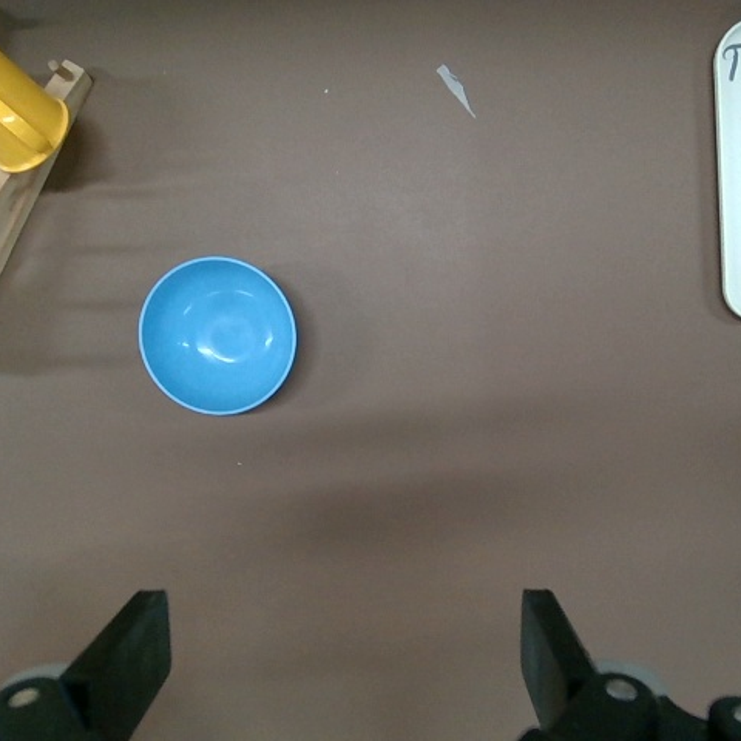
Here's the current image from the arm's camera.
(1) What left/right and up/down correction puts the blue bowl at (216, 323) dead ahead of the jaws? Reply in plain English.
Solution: Centering the claw on the blue bowl means moving it 14.2cm left and 7.8cm up.
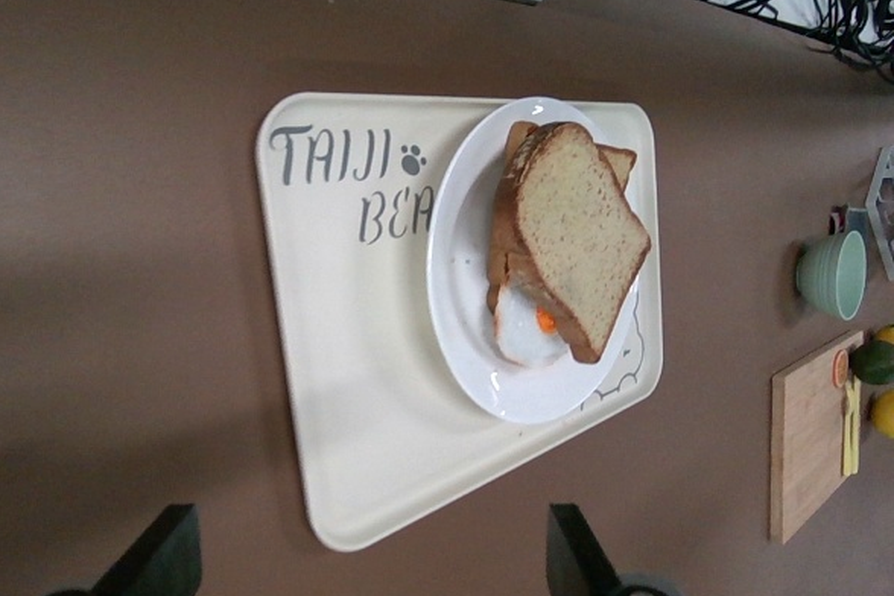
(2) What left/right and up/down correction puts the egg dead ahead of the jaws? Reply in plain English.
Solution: Centering the claw on the egg means moving it 9.4cm right and 0.5cm up.
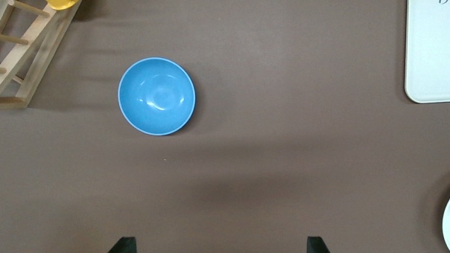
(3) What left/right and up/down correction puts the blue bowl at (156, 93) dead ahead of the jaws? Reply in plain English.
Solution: Centering the claw on the blue bowl means moving it 14.5cm left and 10.5cm up.
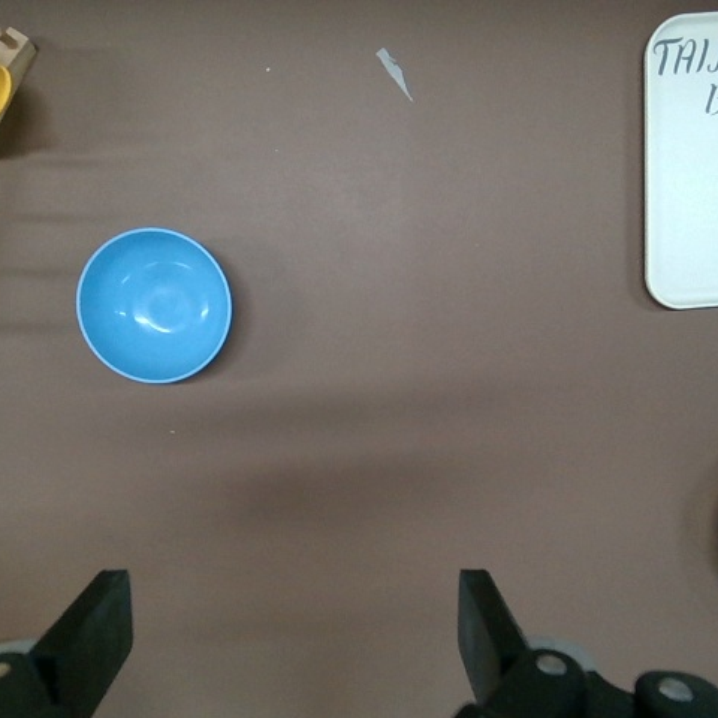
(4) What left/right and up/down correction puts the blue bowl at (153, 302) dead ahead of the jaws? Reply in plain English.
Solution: Centering the claw on the blue bowl means moving it 15.6cm left and 8.7cm up.
